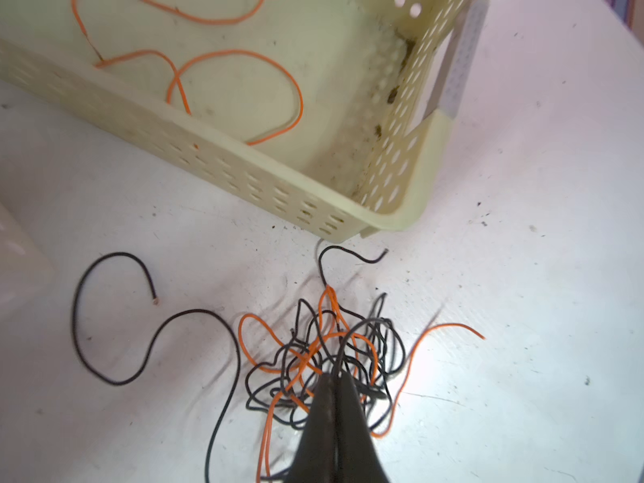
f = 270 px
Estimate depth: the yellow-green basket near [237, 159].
10.8 centimeters or so.
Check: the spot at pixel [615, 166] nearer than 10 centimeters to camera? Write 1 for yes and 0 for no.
0
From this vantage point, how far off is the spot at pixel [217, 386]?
16.0 centimeters, roughly.
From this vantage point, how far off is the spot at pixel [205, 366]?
16.1 centimeters or so.
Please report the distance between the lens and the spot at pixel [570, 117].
26.4 centimeters from the camera.
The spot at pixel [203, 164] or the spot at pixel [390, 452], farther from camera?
The spot at pixel [390, 452] is further.
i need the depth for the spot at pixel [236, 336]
The spot at pixel [236, 336] sits about 16.7 centimeters away.
